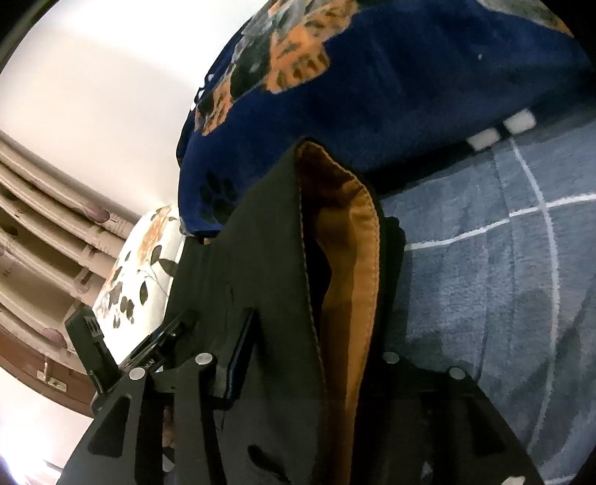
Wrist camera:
[INFO] measured distance the surface at x=290, y=246 to the surface at x=120, y=234: 100.9cm
[INFO] the surface at x=290, y=246 depth value: 9.0cm
[INFO] range the surface at x=472, y=318 to the surface at x=288, y=141: 14.9cm
[INFO] depth to the surface at x=124, y=116: 36.0cm
